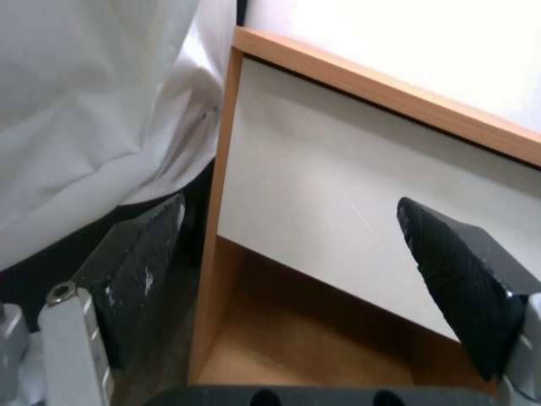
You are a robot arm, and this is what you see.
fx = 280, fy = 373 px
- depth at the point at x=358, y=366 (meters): 0.53
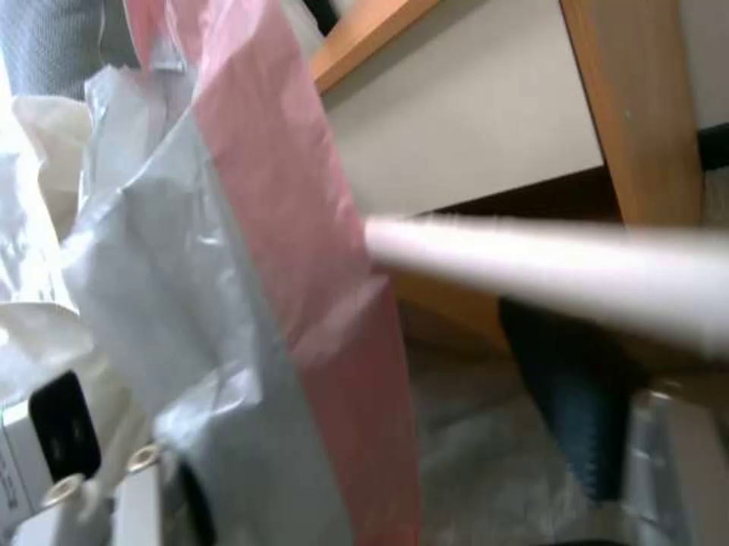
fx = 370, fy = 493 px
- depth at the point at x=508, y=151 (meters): 0.33
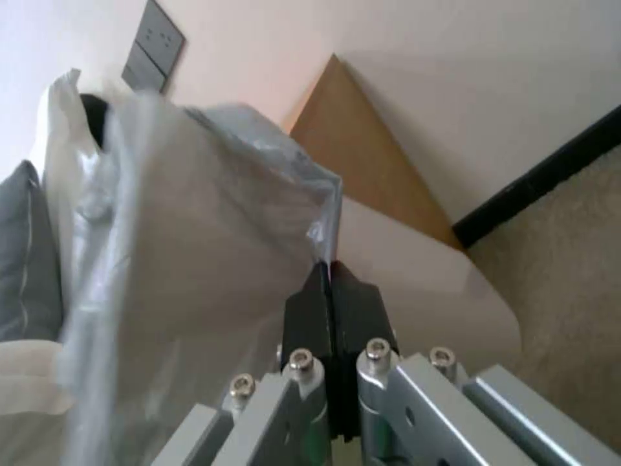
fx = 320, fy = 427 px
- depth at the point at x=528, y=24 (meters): 0.53
